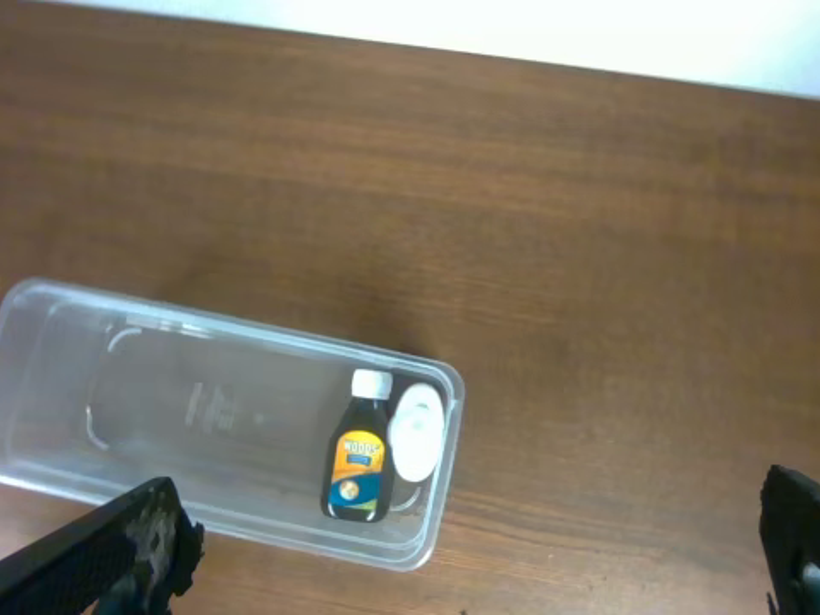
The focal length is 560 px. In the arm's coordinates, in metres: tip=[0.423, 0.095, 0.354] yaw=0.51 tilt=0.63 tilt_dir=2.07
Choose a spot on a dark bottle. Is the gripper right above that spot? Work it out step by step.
Dark bottle: pixel (357, 487)
Where the gripper would land: (447, 444)
Error right in the picture ≈ -0.066 m
Error up in the picture ≈ -0.034 m
Picture right, in the arm's axes = (cos(yaw), sin(yaw)) = (cos(0.51), sin(0.51)) = (0.873, 0.488)
Picture up, in the arm's axes = (-sin(yaw), cos(yaw)) = (-0.488, 0.873)
Move = error right × picture right + error up × picture up = -0.066 × (0.873, 0.488) + (-0.034) × (-0.488, 0.873) = (-0.041, -0.062) m
New position = tip + move = (0.423, 0.095) + (-0.041, -0.062) = (0.382, 0.033) m
Distance to move = √((-0.041)² + (-0.062)²) = 0.074 m
Lined up (within 0.02 m)? 0.074 ≥ 0.02, so no
